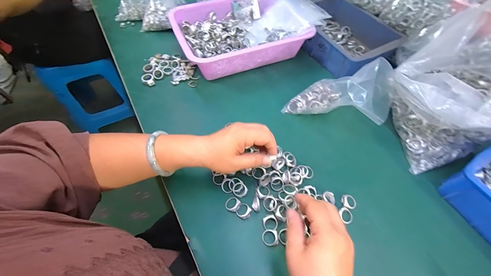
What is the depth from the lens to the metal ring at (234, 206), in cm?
33.1
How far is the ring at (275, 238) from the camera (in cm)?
30.8
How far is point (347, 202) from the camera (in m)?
0.336
